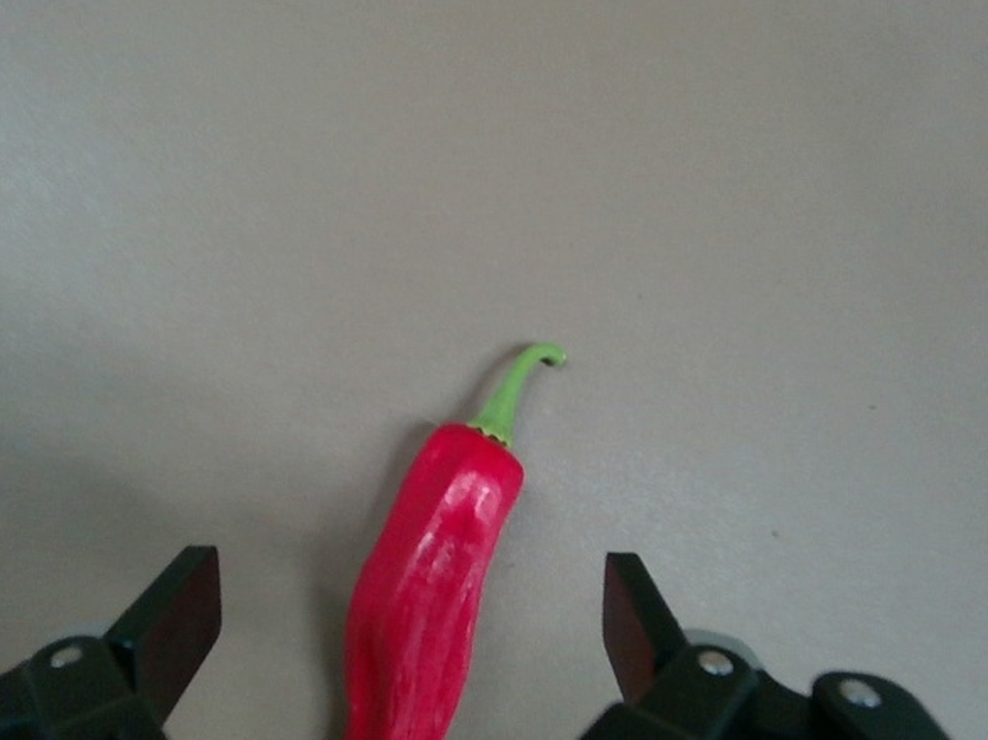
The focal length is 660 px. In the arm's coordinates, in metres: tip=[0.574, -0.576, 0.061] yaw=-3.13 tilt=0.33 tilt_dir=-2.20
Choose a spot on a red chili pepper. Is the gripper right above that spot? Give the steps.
Red chili pepper: at (412, 614)
Spot straight below the gripper: (399, 570)
Offset right in the image ~ 0.004 m
Offset up in the image ~ -0.013 m
Image right, in the arm's axes = (cos(yaw), sin(yaw)) = (cos(-3.13), sin(-3.13)) = (-1.000, -0.012)
Image up, in the arm's axes = (-sin(yaw), cos(yaw)) = (0.012, -1.000)
Move = offset right * image right + offset up * image up = 0.004 * (-1.000, -0.012) + (-0.013) * (0.012, -1.000) = (-0.004, 0.013) m
Target = tip + move = (0.574, -0.576) + (-0.004, 0.013) = (0.570, -0.563) m
Length of the move = sqrt((-0.004)**2 + 0.013**2) = 0.014 m
Lined up (within 0.02 m)? 0.014 < 0.02, so yes
